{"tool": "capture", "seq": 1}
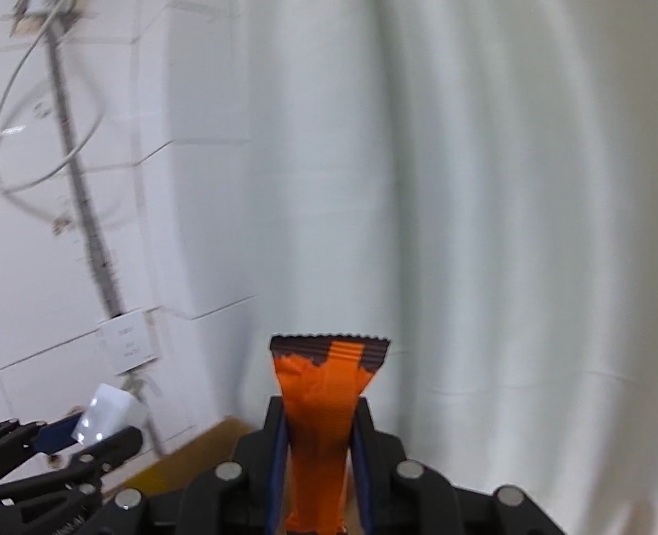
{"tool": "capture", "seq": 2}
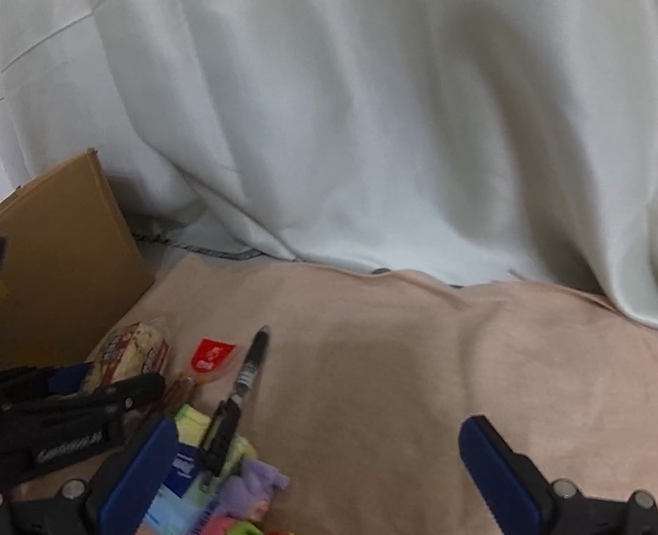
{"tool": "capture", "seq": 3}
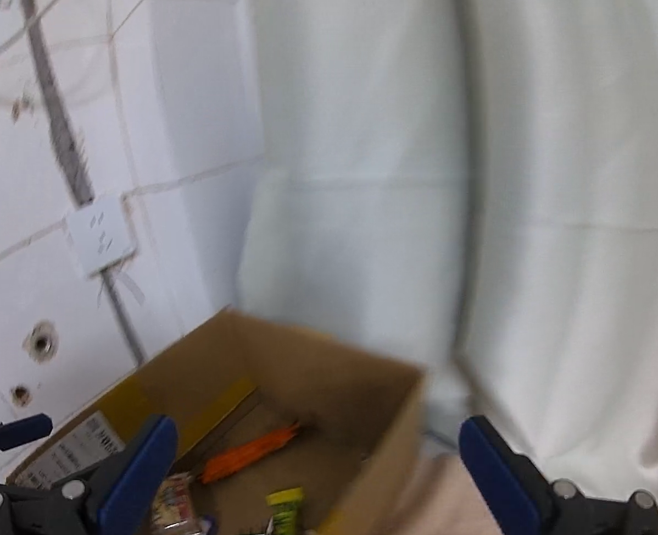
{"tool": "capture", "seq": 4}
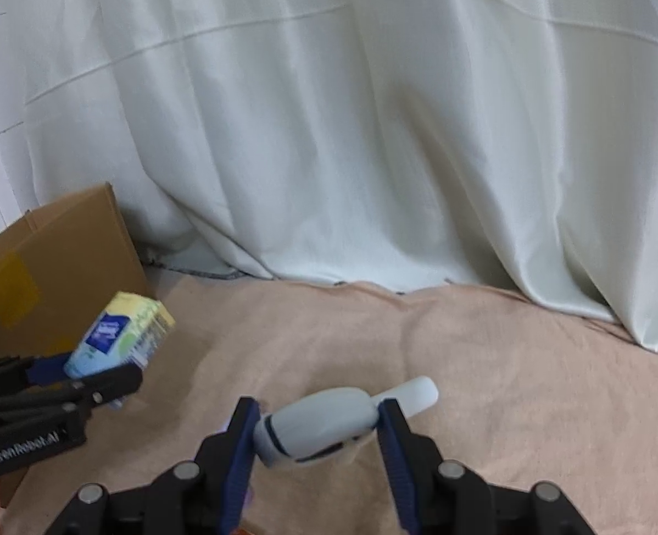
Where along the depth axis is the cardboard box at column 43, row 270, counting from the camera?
23.1 centimetres
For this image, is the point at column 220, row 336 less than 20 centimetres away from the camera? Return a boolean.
false
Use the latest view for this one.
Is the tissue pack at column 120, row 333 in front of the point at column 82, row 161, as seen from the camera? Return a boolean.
true
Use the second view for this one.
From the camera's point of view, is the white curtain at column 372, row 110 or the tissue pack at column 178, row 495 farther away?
the white curtain
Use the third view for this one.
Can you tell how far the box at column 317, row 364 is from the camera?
32.7 centimetres
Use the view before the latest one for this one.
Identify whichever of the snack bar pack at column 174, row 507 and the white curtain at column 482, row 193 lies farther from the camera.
the snack bar pack
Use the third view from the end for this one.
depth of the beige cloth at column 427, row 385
18.9 centimetres
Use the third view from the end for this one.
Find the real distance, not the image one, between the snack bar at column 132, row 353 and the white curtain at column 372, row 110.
24.4 centimetres
